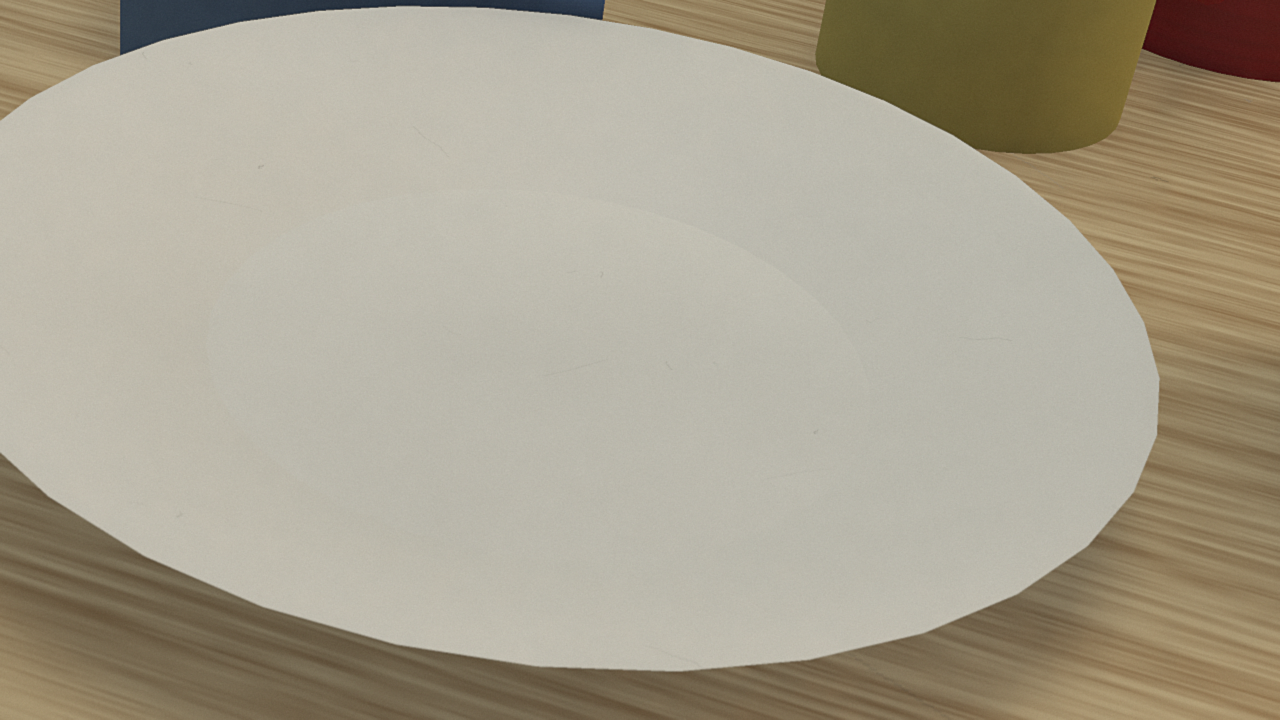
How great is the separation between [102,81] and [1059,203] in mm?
162

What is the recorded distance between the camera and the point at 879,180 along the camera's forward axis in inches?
12.01

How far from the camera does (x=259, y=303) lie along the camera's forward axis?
0.269 metres

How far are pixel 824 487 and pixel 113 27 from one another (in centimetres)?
16.8

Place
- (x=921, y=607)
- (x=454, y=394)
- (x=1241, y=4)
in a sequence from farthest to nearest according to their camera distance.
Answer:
(x=1241, y=4), (x=454, y=394), (x=921, y=607)

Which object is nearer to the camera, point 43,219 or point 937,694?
point 937,694

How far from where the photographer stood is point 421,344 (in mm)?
266

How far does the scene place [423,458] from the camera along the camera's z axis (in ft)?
0.802

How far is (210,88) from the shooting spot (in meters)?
0.297

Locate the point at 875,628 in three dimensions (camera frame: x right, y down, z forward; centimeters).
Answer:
(2.5, 2.8, 20.5)

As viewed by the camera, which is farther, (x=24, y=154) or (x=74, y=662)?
(x=24, y=154)

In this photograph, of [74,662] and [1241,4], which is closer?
[74,662]

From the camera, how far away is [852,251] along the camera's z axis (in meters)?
0.296

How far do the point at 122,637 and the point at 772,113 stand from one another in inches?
5.78

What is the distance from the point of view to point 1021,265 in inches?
11.19

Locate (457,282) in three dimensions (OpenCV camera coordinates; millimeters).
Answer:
(-26, -11, 281)

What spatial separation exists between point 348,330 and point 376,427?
0.023 meters

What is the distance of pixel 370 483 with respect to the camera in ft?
0.783

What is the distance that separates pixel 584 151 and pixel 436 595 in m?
0.121

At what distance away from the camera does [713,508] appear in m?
0.244

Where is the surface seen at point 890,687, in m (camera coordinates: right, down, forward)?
(0.029, 0.038, 0.227)

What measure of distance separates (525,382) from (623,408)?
0.014m

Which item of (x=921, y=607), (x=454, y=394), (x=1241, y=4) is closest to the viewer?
(x=921, y=607)
